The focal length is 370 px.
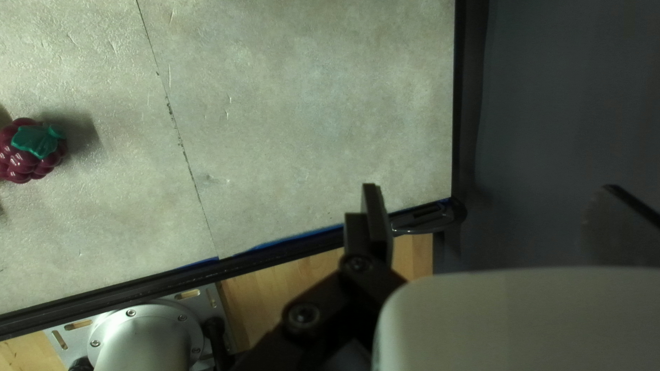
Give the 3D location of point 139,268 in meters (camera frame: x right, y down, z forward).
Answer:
(-0.212, 0.092, 0.409)

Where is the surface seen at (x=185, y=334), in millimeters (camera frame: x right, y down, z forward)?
(-169, 174, 429)

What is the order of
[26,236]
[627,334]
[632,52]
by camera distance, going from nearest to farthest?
[627,334] < [632,52] < [26,236]

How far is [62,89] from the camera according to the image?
32.2cm

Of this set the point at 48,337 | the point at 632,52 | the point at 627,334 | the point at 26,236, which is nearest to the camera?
the point at 627,334

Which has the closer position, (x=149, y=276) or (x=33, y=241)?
(x=33, y=241)

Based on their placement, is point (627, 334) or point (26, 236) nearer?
point (627, 334)

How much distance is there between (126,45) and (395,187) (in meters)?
0.321

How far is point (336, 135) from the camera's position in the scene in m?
0.410

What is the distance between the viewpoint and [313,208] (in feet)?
1.443

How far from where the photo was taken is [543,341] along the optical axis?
0.066 m

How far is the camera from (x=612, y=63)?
31.9 centimetres

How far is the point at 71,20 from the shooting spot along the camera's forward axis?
0.999 ft

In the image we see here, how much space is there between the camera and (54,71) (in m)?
0.315

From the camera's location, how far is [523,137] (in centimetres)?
43.0

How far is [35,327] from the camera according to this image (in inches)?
15.16

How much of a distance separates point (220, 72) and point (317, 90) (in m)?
0.098

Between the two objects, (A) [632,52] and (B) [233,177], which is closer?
(A) [632,52]

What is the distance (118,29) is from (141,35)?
0.018m

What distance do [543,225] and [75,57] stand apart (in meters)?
0.509

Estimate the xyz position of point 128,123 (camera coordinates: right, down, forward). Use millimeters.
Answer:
(-190, -59, 348)

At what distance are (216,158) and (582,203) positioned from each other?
1.250ft

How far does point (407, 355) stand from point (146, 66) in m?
0.350
